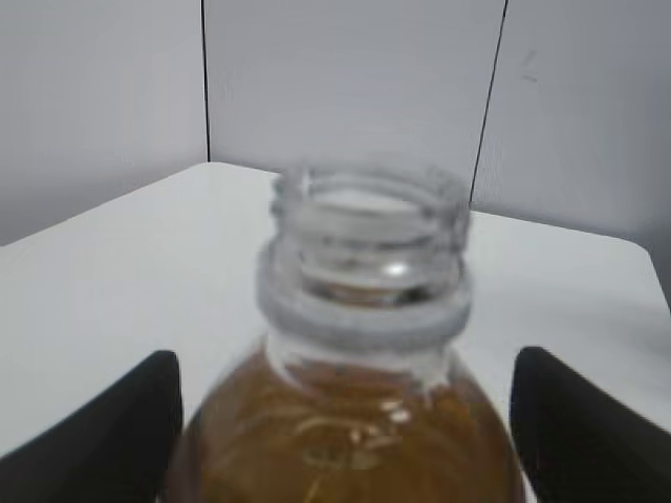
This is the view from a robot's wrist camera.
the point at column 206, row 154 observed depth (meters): 0.641
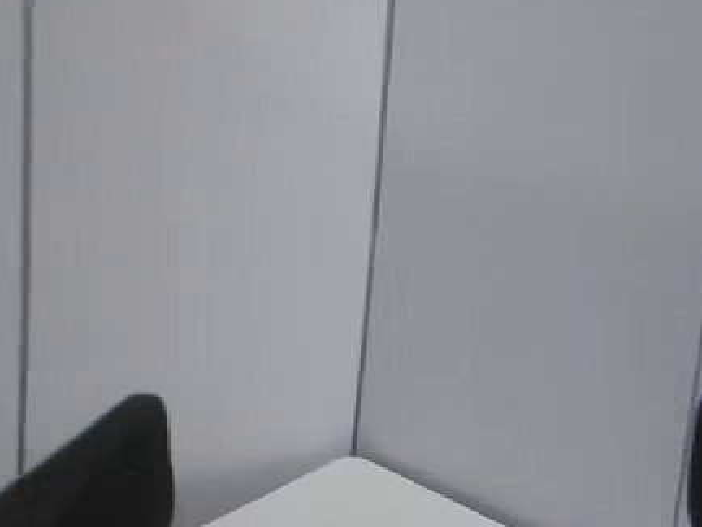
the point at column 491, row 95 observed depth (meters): 0.672
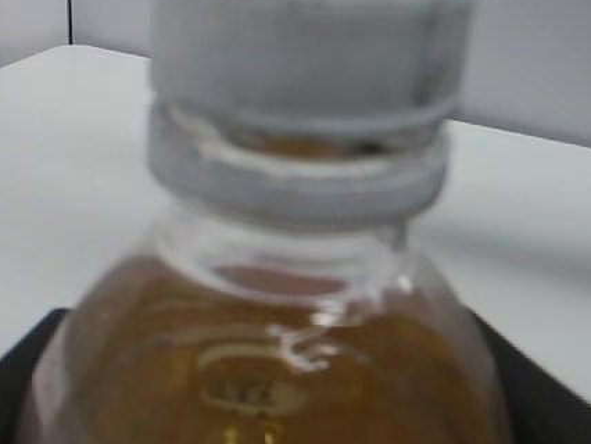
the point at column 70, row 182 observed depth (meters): 0.363
